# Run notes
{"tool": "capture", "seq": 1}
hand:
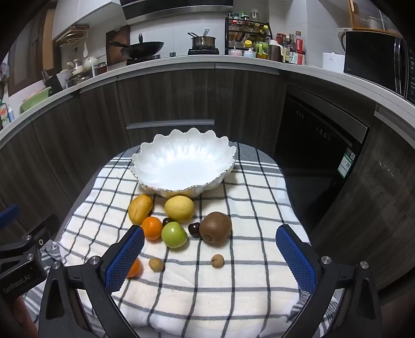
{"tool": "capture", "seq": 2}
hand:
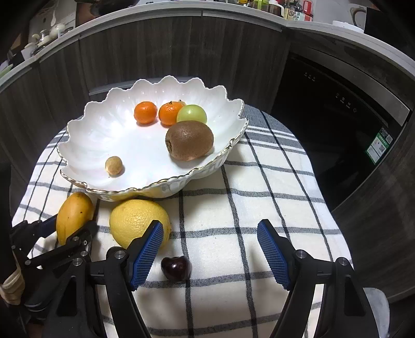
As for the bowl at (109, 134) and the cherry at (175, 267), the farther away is the bowl.
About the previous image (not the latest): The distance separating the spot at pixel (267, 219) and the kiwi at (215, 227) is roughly 5.2 in.
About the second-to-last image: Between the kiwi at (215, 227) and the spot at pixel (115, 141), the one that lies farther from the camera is the spot at pixel (115, 141).
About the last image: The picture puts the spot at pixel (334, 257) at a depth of 5.8 in.
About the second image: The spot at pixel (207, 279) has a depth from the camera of 5.4 in.
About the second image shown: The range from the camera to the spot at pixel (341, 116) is 12.4 in.
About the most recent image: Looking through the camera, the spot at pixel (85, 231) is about 4.9 in away.
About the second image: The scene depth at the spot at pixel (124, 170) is 7.9 in.
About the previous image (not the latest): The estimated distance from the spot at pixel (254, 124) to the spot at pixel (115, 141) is 37.7 in.
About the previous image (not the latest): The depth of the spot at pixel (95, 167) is 42.4 in.
